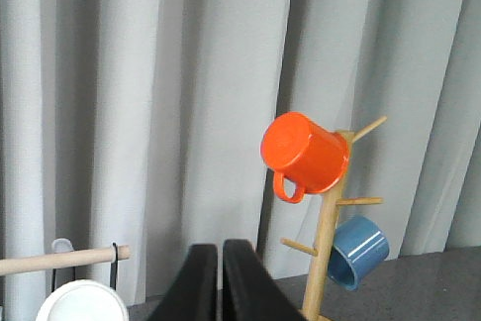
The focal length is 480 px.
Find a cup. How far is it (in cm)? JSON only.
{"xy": [304, 154], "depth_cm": 48.2}
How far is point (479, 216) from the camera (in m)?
0.96
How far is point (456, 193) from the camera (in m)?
0.89
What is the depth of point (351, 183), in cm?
79.6
